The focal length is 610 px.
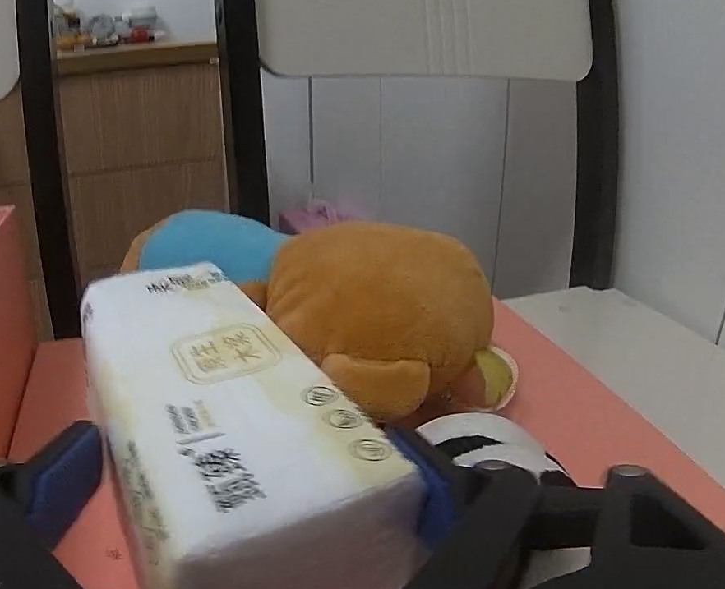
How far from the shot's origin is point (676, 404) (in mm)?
360

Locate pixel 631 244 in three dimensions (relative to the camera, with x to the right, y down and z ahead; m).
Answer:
(0.251, -0.044, 0.530)

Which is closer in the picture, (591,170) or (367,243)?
(367,243)

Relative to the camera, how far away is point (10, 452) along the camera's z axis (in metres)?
0.242

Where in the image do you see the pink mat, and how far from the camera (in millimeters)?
(618, 419), 290 millimeters

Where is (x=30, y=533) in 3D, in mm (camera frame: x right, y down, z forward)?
(-45, 34, 72)

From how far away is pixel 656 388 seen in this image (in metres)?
0.379

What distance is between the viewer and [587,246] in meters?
0.540

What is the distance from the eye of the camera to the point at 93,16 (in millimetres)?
1054

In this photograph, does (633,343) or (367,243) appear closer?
(367,243)

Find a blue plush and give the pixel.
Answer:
(207, 246)

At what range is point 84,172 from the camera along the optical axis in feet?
2.556

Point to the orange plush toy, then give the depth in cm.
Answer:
(380, 312), 24.6 cm

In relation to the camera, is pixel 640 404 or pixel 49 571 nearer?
pixel 49 571

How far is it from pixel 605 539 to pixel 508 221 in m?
0.675

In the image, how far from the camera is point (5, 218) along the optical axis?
11.55 inches

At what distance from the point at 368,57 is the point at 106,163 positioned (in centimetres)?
52.4

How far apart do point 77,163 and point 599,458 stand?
2.485 feet

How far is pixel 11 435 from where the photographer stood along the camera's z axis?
251mm

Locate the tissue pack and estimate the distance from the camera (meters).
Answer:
[240,435], 0.118 meters

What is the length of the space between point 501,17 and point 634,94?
0.147 metres
